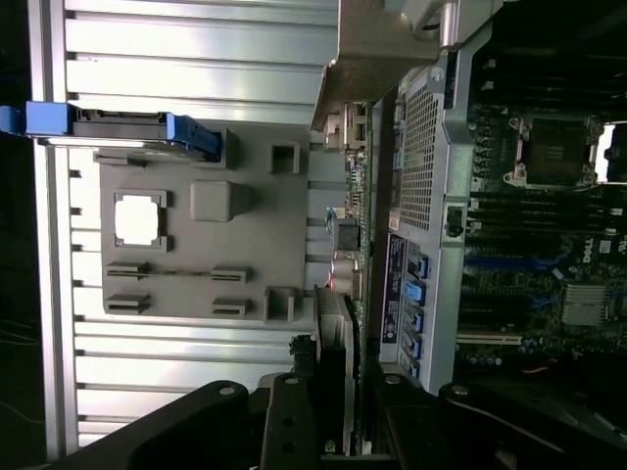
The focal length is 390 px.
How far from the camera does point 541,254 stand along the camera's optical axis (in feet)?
1.327

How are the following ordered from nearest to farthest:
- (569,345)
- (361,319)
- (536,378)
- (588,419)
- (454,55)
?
(361,319), (454,55), (588,419), (536,378), (569,345)

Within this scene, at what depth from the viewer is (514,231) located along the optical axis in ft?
1.315

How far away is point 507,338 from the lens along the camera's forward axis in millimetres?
404

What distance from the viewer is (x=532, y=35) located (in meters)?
0.345

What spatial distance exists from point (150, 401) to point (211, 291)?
155 mm

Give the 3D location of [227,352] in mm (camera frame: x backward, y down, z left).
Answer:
(-436, 128, 96)

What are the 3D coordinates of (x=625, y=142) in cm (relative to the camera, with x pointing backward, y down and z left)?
(-39.4, -10.1, -32.3)

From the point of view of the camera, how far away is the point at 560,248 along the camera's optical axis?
40.5 cm

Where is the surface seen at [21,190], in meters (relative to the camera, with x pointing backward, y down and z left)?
(-1.260, -0.163, 0.963)

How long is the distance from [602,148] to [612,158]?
22 mm

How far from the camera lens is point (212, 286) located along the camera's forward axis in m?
0.418

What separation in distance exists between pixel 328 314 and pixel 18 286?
1556 mm

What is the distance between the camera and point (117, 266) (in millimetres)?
391

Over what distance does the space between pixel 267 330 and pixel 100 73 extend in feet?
1.066

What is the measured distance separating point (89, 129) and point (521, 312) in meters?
0.434

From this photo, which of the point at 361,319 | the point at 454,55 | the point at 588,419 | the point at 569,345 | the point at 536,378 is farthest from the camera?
the point at 569,345

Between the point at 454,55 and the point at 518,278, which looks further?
the point at 518,278

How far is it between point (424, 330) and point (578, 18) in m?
0.279

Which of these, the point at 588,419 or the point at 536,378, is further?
the point at 536,378

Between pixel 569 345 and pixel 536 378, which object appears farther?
pixel 569 345

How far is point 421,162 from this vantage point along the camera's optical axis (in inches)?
11.77

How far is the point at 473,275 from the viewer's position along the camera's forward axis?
1.339 ft
